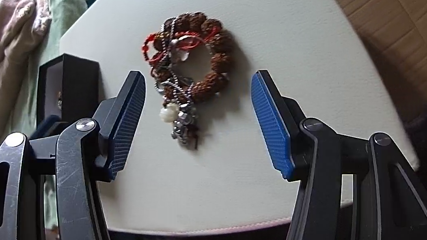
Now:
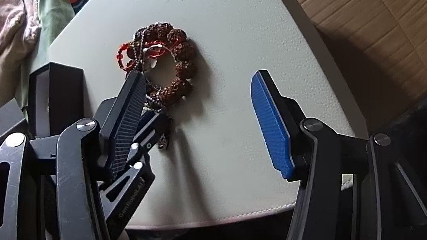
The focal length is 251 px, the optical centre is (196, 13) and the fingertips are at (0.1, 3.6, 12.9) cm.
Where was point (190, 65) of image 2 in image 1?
[228, 57]
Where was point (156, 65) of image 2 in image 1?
[187, 58]
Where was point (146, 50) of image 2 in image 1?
[176, 41]
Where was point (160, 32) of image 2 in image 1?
[193, 22]
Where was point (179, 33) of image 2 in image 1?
[216, 23]
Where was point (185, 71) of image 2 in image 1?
[223, 64]
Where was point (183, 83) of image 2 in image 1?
[219, 77]
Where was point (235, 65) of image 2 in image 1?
[279, 58]
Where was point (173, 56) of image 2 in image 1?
[209, 47]
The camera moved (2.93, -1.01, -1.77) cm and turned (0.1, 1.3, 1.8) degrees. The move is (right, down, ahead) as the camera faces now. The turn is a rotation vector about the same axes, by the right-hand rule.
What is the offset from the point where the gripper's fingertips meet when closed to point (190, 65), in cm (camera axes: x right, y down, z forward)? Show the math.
Match in image 1: (228, 57)
Lens distortion: small
Corrected for the turn = (228, 57) rotated by (-0.1, -1.3, -1.8) degrees = (224, 56)
Shift in x = 224 - 190 = 34 px
Pixels from centre = 224 - 196 = 28 px
Depth = (focal length * move right - pixels from centre * move ahead) / shift = (251 * 2.93 - 28 * (-1.77)) / 34 = (735.43 - (-49.56)) / 34 = 784.99 / 34 = 23.1 cm
Right of the camera = (x - centre x) * depth / focal length = (190 - 196) * 23.1 / 251 = -0.6 cm
Down from the camera = (y - centre y) * depth / focal length = (65 - 13) * 23.1 / 251 = 4.8 cm
Offset = (right, down, depth) - fingertips = (-0.6, 4.8, 23.1) - (0.1, 3.6, 12.9) = (-0.7, 1.2, 10.2) cm
Would closing now pinch that exact spot? no
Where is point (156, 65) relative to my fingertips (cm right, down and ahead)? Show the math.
Match in image 1: (187, 58)
Lens distortion: small
Corrected for the turn = (187, 58) rotated by (-0.1, -1.3, -1.8) degrees = (183, 59)
Shift in x = 183 - 156 = 27 px
Pixels from centre = 183 - 196 = -13 px
Depth = (focal length * move right - pixels from centre * move ahead) / shift = (251 * 2.93 - (-13) * (-1.77)) / 27 = (735.43 - 23.01) / 27 = 712.42 / 27 = 26.4 cm
Right of the camera ~ -4.4 cm
Down from the camera ~ 5.7 cm
Offset = (right, down, depth) - fingertips = (-4.4, 5.7, 26.4) - (0.1, 3.6, 12.9) = (-4.5, 2.1, 13.5) cm
Would closing now pinch that exact spot? no
